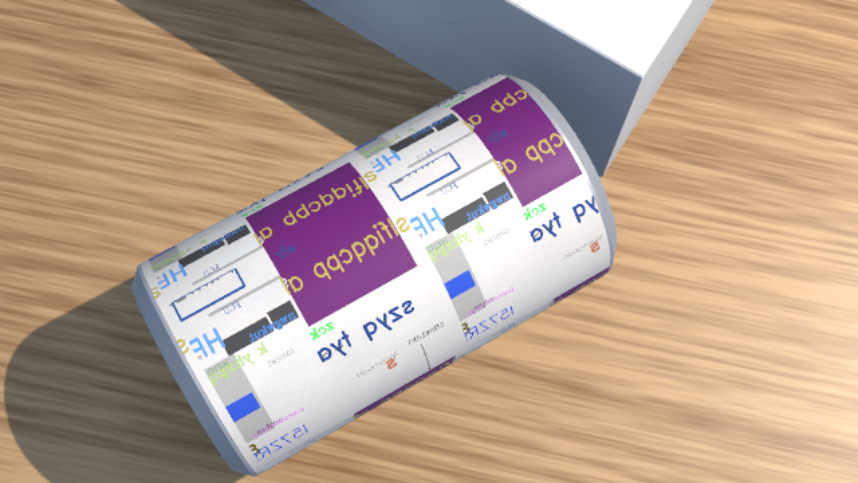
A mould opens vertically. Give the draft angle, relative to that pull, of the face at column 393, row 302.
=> about 59°
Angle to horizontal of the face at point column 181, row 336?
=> about 2°
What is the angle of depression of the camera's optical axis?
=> about 72°
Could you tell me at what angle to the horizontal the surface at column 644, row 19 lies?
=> about 0°
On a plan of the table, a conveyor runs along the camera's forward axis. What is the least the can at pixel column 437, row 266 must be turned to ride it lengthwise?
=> about 58°
